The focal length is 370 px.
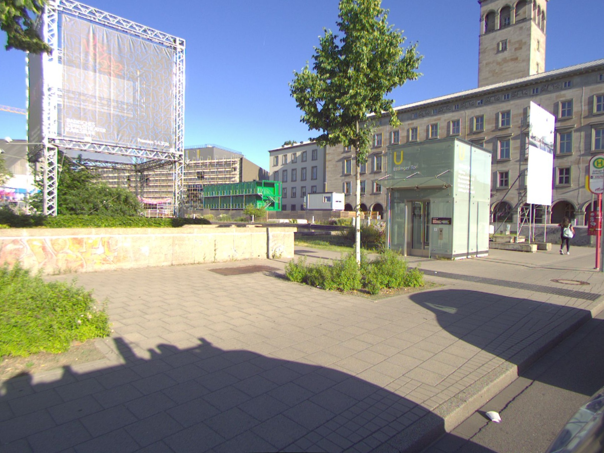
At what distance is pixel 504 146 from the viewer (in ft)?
178

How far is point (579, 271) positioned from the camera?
35.2 ft

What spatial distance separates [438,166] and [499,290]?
7116 mm

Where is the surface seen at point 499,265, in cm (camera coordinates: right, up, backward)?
(606, -115, -1169)

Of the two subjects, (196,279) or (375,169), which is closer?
(196,279)

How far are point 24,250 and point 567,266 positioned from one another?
47.7ft

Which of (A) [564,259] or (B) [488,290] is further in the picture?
(A) [564,259]

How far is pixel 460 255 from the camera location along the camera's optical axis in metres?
13.8

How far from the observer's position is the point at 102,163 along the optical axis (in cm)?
1856

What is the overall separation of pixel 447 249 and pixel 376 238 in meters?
6.89

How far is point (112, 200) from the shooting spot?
15038 millimetres

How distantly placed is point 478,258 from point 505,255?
214 cm

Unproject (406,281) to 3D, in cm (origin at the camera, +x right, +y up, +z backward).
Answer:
(222, -113, -808)

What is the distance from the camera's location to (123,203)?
50.6 feet

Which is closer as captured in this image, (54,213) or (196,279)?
(196,279)

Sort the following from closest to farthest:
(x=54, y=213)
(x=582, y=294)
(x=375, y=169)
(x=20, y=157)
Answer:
(x=582, y=294) < (x=54, y=213) < (x=20, y=157) < (x=375, y=169)

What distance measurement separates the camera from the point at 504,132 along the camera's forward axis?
176ft

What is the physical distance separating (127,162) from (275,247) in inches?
475

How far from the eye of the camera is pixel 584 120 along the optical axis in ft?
155

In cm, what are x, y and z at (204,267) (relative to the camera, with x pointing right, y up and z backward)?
(-238, -96, -903)

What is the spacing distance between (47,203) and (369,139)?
37.8 ft

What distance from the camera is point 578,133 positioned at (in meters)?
47.7

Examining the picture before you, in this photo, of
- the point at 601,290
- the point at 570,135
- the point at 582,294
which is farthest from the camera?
the point at 570,135
